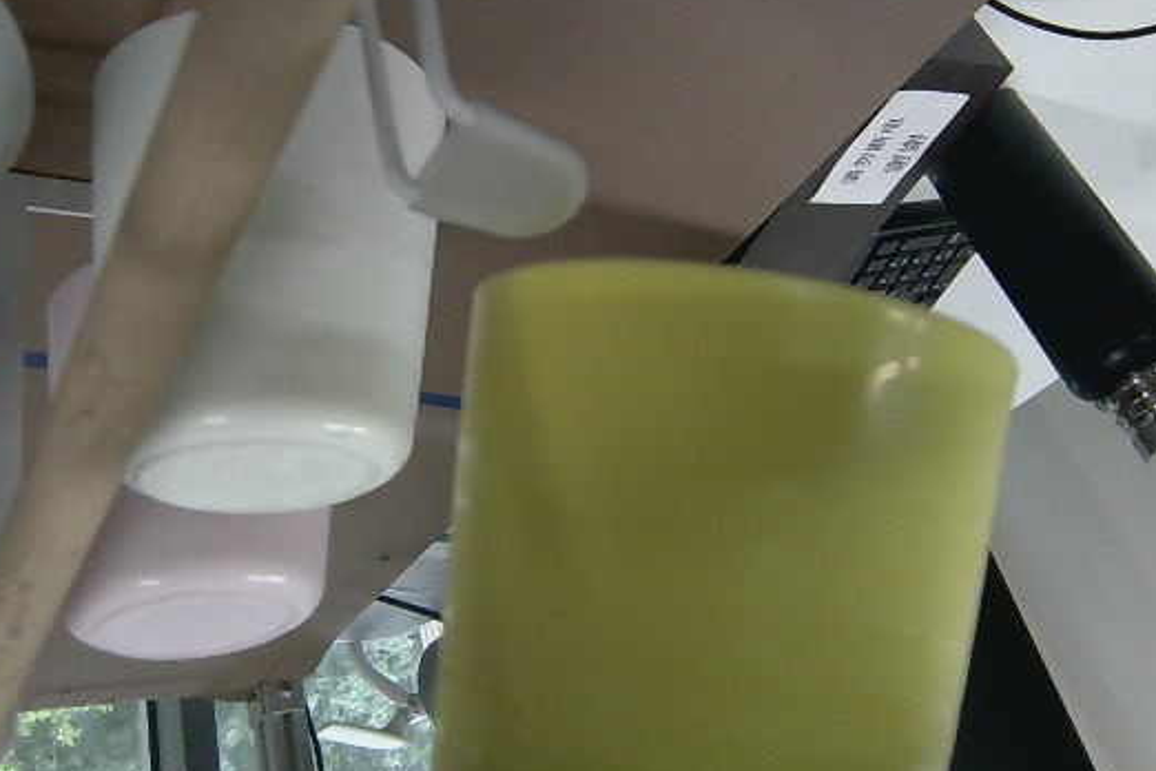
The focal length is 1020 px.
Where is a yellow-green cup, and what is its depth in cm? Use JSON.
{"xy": [720, 554], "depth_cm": 11.5}
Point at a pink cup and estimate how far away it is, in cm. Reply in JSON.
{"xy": [193, 592], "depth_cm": 21.8}
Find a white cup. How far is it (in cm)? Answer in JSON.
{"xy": [280, 313], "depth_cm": 17.4}
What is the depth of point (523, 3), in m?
0.329
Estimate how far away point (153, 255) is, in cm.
11.8
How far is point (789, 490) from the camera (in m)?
0.115
